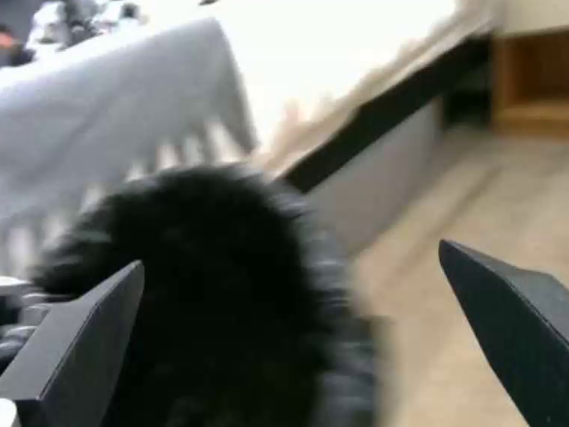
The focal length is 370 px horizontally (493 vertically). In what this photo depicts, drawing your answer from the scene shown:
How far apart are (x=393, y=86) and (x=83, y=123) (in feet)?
2.638

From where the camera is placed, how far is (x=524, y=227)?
95.7 cm

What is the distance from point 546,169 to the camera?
1.144m

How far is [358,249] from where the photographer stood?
1045 millimetres

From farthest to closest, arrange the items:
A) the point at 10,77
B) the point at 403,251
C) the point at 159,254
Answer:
the point at 403,251
the point at 10,77
the point at 159,254

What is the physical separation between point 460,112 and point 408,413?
1307 millimetres

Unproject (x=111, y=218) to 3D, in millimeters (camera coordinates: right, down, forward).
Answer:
(-150, 3, 312)

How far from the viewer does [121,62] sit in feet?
1.904

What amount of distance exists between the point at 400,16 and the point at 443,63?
0.332m

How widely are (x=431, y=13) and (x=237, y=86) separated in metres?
0.653

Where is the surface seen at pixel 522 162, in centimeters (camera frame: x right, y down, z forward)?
(74.9, -12.1, 120.8)

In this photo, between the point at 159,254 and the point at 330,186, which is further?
the point at 330,186

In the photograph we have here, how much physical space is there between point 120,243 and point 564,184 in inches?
46.58

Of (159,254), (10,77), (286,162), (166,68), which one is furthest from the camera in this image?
(286,162)

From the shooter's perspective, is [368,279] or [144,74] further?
[368,279]

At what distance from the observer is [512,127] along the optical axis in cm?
135.6

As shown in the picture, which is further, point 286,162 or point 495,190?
point 495,190

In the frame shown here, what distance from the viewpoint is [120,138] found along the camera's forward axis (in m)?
0.583

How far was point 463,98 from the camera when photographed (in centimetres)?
173.9

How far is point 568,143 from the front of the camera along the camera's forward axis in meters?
1.234

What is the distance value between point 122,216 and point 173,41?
38.7 centimetres

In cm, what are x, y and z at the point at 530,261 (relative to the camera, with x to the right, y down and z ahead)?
(54.9, 8.1, 85.5)

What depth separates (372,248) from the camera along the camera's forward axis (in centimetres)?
103.5
